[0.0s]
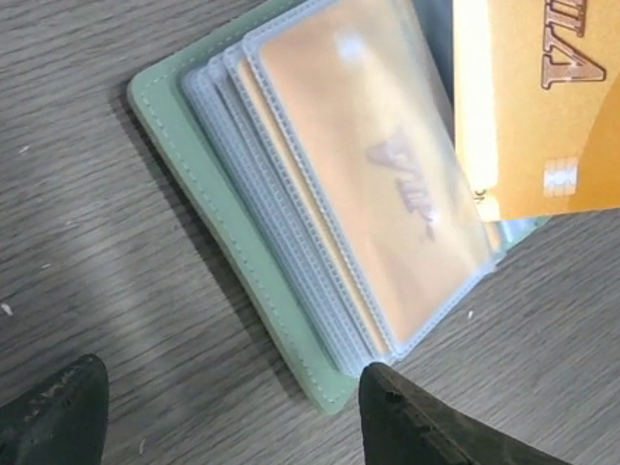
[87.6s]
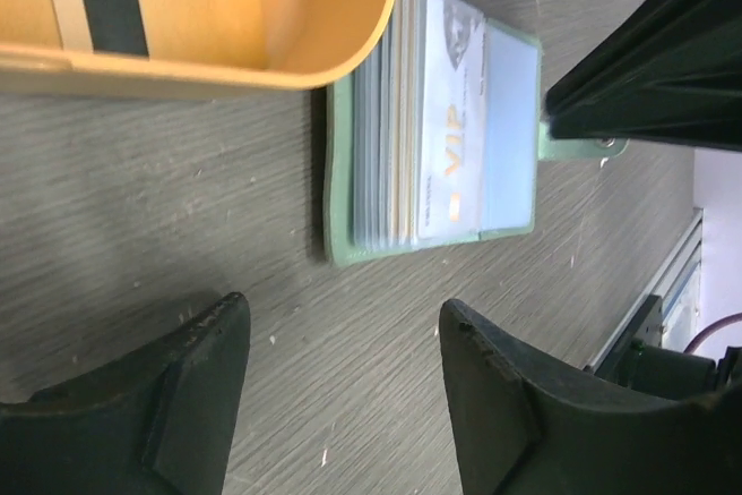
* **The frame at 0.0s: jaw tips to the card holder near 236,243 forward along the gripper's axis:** 27 millimeters
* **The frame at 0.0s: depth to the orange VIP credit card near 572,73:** 155 millimeters
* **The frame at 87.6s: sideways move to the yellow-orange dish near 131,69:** left by 35 millimeters
